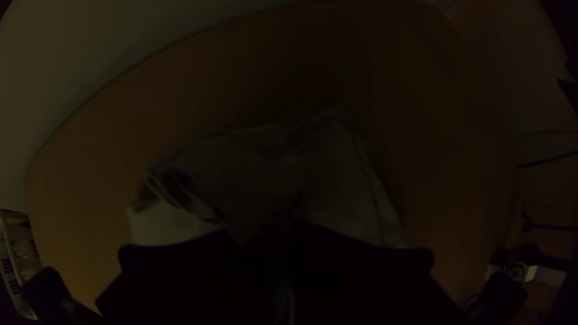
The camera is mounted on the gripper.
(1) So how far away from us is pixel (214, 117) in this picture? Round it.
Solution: Its depth is about 10 in.
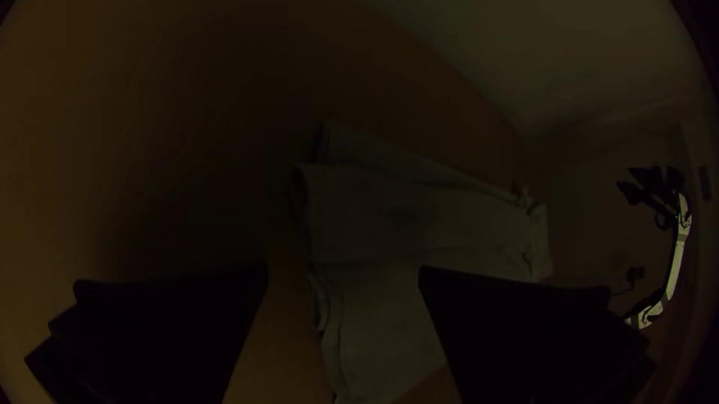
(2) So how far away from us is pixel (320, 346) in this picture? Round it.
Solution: Its depth is about 5 in.
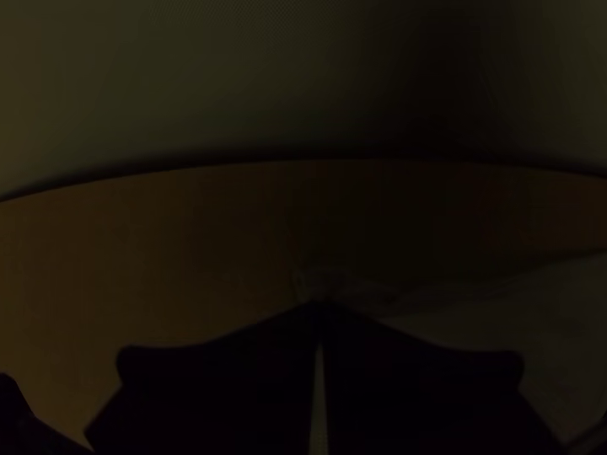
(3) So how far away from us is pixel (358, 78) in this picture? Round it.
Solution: Its depth is about 5 in.
